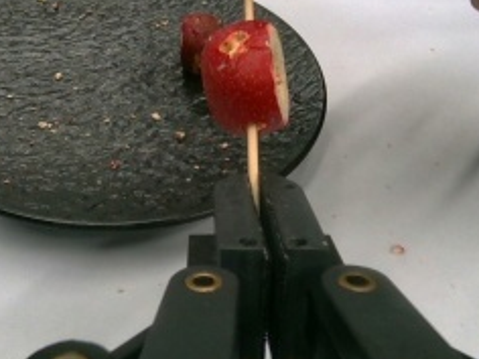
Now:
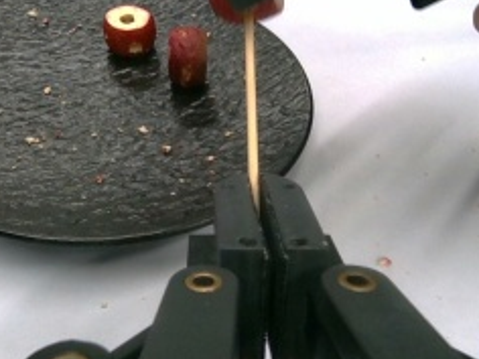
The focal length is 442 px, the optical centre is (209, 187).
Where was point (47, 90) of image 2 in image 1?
[58, 75]
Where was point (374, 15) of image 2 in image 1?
[382, 5]
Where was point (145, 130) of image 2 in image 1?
[157, 117]
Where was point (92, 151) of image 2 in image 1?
[105, 136]
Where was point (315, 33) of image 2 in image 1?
[324, 23]
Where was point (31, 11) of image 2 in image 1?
out of view
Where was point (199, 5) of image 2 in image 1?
out of view
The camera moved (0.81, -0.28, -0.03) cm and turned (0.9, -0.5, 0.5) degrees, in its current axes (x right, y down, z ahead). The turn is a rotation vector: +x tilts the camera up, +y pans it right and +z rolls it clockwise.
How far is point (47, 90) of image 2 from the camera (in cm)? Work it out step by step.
In image 1: (58, 75)
Lens distortion: small
Corrected for the turn = (58, 75) rotated by (-0.9, 0.5, -0.5) degrees = (62, 84)
Parallax in x = 62 - 47 = 15 px
Pixels from centre = 62 - 209 = -147 px
Depth = (focal length · move right - pixels from centre · move ahead) / parallax = (442 · 0.81 - (-147) · (-0.03)) / 15 = (358.02 - 4.41) / 15 = 353.61 / 15 = 23.6 cm
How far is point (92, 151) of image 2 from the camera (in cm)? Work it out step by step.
In image 1: (105, 136)
Lens distortion: small
Corrected for the turn = (105, 136) rotated by (-0.9, 0.5, -0.5) degrees = (109, 144)
Parallax in x = 109 - 92 = 17 px
Pixels from centre = 109 - 209 = -100 px
Depth = (focal length · move right - pixels from centre · move ahead) / parallax = (442 · 0.81 - (-100) · (-0.03)) / 17 = (358.02 - 3) / 17 = 355.02 / 17 = 20.9 cm
